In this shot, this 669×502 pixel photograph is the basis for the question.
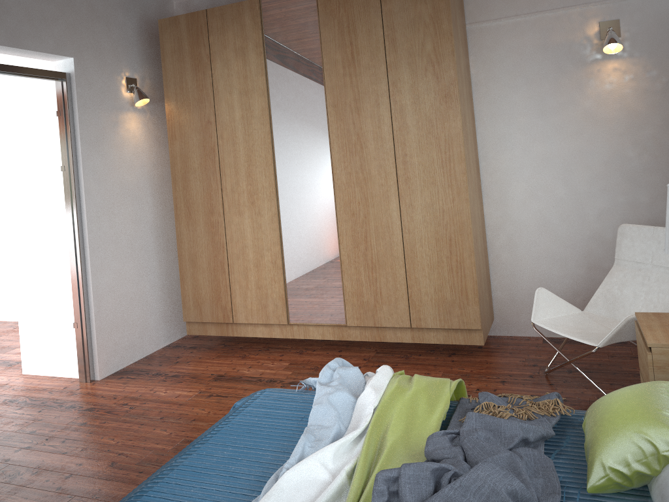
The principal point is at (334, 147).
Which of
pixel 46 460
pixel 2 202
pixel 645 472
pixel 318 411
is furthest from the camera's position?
pixel 2 202

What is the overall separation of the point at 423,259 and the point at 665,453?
6.76 feet

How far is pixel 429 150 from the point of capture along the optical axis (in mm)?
3568

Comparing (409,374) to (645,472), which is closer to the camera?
(645,472)

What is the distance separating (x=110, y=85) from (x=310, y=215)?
1.76 metres

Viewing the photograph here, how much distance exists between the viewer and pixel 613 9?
3.71 metres

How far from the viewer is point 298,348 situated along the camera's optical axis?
411 centimetres

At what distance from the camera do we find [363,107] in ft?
12.2

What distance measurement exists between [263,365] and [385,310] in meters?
0.92

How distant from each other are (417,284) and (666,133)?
1.84 m

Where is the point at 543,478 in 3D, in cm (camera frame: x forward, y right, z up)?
(162, 59, -94)

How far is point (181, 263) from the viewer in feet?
14.0

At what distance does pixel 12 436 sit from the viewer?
308 centimetres

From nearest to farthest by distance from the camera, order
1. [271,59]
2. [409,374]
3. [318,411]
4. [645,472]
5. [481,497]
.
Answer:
[481,497] < [645,472] < [318,411] < [409,374] < [271,59]

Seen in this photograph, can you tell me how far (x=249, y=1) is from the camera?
4.03 m

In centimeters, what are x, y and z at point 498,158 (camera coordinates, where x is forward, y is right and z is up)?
(399, 115, -8)

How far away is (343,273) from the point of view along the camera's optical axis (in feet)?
12.5

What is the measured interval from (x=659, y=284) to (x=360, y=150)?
186 centimetres

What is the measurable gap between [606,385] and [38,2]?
406 centimetres

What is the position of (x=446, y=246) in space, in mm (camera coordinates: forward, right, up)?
(3535, 695, -611)

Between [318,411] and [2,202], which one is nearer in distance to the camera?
[318,411]

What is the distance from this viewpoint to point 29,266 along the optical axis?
13.4 ft

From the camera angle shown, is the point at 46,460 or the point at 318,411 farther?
the point at 46,460
